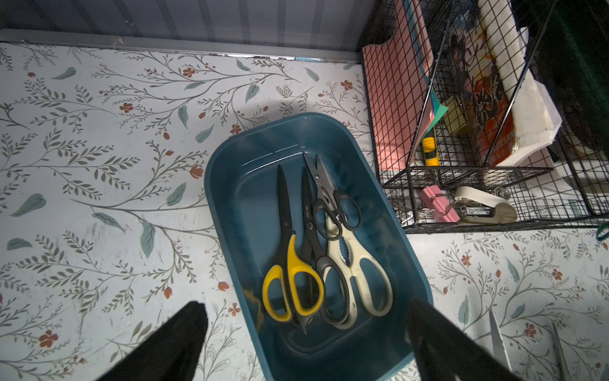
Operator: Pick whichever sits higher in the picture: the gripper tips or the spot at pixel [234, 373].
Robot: The gripper tips are higher in the picture.
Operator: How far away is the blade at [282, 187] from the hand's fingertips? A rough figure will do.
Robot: 19 centimetres from the fingertips.
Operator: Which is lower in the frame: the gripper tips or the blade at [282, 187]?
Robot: The gripper tips are lower in the frame.
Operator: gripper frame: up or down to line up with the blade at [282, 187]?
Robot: The gripper should go down.
